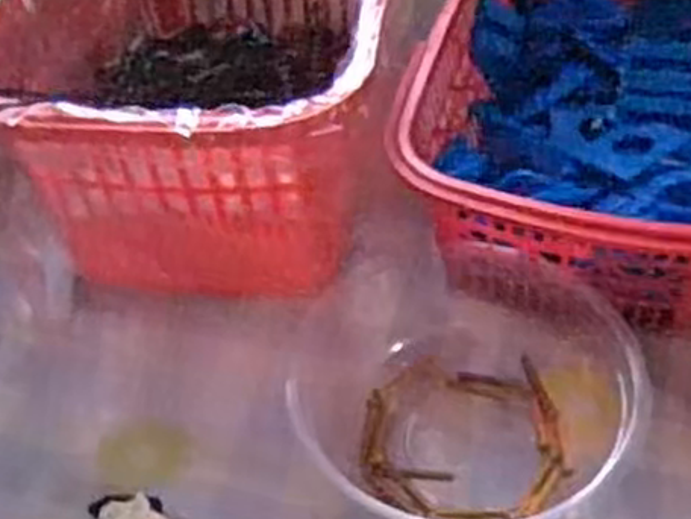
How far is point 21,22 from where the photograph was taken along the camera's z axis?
0.406m

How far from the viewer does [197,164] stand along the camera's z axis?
36.1 centimetres

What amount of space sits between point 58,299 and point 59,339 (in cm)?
1.8

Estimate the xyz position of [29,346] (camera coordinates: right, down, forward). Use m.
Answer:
(-0.124, 0.034, 0.420)

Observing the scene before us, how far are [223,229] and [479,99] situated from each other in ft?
0.465

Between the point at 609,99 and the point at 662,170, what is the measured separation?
53 mm

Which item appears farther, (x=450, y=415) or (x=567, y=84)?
(x=567, y=84)

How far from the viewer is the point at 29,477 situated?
378 millimetres

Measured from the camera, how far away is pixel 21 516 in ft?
1.202

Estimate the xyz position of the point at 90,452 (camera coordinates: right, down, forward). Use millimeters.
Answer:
(-92, 69, 387)

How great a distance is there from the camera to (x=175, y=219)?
39.0 cm

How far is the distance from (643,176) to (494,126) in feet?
0.224

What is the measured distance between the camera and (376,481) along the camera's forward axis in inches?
14.10

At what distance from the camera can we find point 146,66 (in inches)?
18.75

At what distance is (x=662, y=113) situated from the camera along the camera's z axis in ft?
1.500

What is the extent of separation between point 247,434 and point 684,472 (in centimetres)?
15.6

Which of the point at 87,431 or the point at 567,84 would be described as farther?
the point at 567,84

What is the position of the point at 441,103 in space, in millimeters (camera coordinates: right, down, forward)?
(40, -65, 433)

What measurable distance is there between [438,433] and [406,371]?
2.9 cm

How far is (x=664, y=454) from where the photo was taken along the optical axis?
378 mm
